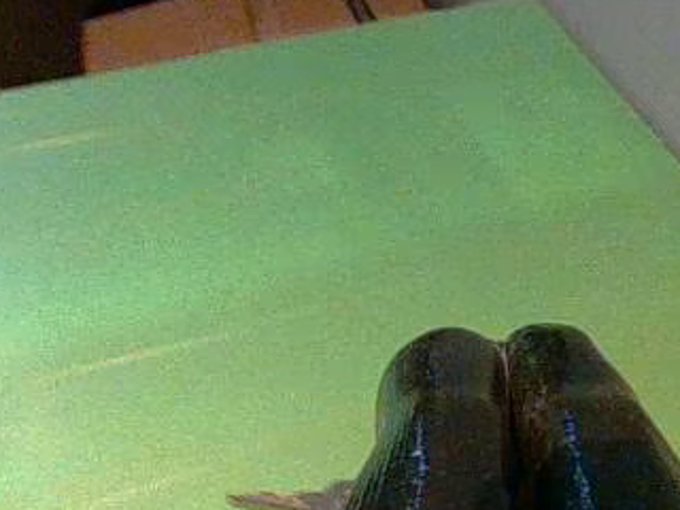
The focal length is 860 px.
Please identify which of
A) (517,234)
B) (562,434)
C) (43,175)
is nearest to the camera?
(562,434)

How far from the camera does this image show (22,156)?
50.4 cm

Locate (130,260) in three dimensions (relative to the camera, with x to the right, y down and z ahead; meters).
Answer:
(-0.098, 0.003, 0.419)

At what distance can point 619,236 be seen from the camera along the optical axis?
38.0 centimetres

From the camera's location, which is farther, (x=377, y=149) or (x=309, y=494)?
(x=377, y=149)

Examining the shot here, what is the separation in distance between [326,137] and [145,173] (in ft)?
0.320

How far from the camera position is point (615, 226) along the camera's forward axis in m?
0.385

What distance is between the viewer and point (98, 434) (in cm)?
34.1

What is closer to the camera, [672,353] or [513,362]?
[513,362]

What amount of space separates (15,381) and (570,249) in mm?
244

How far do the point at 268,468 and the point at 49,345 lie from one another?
0.126 m

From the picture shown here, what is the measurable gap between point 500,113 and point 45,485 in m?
0.291

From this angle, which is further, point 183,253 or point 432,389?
point 183,253

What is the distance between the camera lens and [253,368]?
1.161 feet

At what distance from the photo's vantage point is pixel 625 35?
446 millimetres

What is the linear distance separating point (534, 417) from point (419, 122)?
405 millimetres

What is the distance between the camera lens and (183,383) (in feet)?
1.162

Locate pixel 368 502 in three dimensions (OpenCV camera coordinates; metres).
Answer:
(0.002, 0.020, 0.068)

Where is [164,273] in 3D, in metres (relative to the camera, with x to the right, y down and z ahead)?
(-0.080, 0.009, 0.409)

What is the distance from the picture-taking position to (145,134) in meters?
0.503

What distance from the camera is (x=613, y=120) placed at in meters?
0.445

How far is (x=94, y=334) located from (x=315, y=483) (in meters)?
0.133

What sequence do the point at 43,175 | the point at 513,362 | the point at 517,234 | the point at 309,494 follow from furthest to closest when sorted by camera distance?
the point at 43,175, the point at 517,234, the point at 309,494, the point at 513,362
